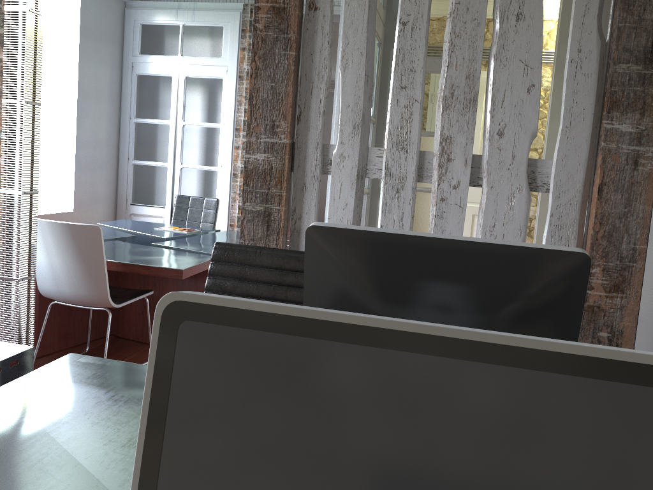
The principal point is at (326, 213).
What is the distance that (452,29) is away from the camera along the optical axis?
204 cm

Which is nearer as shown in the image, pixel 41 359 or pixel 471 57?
pixel 471 57

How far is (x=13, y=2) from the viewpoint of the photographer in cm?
244

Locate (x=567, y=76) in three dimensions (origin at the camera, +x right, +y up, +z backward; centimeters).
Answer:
(84, 48, -197)

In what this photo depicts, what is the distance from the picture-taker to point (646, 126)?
6.19 ft

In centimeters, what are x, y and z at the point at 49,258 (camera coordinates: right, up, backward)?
(-146, -24, -298)

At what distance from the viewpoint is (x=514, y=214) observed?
80.3 inches

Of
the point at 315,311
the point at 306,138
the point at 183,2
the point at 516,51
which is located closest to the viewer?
the point at 315,311

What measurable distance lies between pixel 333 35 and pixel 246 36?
233 cm

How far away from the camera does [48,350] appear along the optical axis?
11.5 feet

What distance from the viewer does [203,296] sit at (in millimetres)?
443

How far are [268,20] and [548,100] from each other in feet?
12.8

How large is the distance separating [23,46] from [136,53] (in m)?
3.49

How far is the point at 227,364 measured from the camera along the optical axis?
434 mm

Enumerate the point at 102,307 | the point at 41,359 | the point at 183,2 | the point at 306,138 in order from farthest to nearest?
1. the point at 183,2
2. the point at 41,359
3. the point at 102,307
4. the point at 306,138

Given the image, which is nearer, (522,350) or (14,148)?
(522,350)

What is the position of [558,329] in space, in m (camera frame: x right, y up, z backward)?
(0.39, -0.20, -0.95)

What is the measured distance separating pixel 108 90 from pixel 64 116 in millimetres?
582

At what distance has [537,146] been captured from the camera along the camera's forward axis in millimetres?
5316

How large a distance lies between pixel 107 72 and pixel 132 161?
0.91m

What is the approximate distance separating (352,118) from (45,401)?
4.51 feet

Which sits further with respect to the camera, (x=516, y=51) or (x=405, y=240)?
(x=516, y=51)

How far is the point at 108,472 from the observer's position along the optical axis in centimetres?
103
